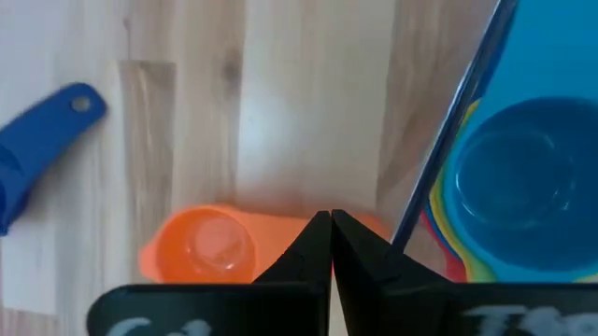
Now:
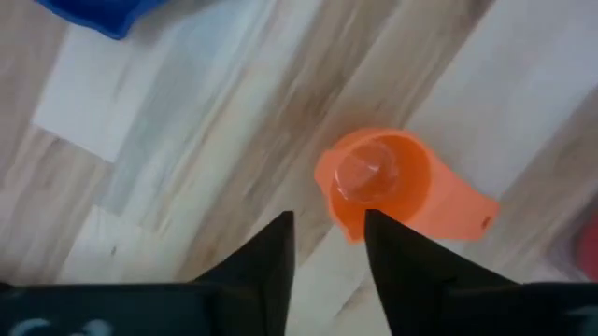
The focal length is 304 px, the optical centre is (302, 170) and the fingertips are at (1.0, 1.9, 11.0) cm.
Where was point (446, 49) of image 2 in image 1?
[229, 114]
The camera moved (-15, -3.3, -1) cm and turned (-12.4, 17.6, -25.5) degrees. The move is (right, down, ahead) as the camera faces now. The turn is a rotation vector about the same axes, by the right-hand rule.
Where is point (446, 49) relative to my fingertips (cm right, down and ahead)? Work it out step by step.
In image 1: (229, 114)
Lens distortion: small
With the camera's turn undone = (229, 114) rotated by (12.4, -17.6, 25.5) degrees = (167, -24)
Shift in x = 167 − 446 = -279 px
Pixels from centre = 167 − 302 = -135 px
Depth = (focal length × move right − pixels from centre × move ahead) / shift = (304 × (-15) − (-135) × (-1)) / (-279) = (-4560 − 135) / (-279) = -4695 / (-279) = 16.8 cm
Right of the camera ≈ 8.1 cm
Down from the camera ≈ -6.8 cm
Offset = (right, down, depth) − fingertips = (8.1, -6.8, 16.8) − (1.0, 1.9, 11.0) = (7.1, -8.7, 5.8) cm
If I closed now, would that point be between the fingertips? no
